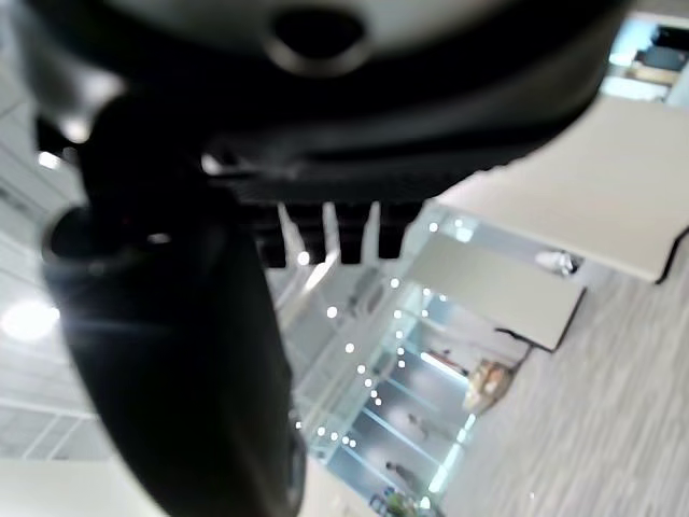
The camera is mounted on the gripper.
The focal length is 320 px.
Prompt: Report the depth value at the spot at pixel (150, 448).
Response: Looks like 6.5 centimetres.

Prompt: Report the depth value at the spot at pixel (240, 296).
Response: Looks like 7.0 centimetres.

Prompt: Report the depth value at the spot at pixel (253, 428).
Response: Looks like 7.4 centimetres.

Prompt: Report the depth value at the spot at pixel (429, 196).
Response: Looks like 7.7 centimetres.

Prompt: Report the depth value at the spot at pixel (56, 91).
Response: Looks like 5.0 centimetres.

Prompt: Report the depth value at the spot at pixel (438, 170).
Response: Looks like 6.1 centimetres.

